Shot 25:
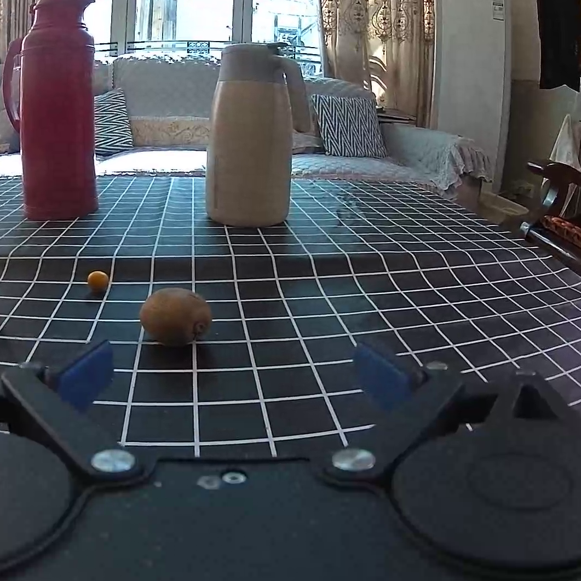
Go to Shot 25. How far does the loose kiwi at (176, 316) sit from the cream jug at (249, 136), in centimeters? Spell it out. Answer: Thirty-one centimetres
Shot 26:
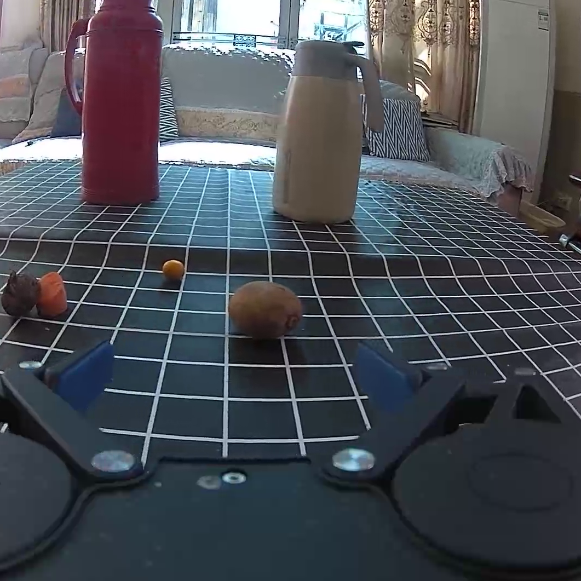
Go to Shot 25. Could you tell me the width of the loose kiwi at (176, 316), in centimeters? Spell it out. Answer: Six centimetres
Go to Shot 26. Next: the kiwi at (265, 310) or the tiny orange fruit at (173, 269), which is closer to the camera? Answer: The kiwi
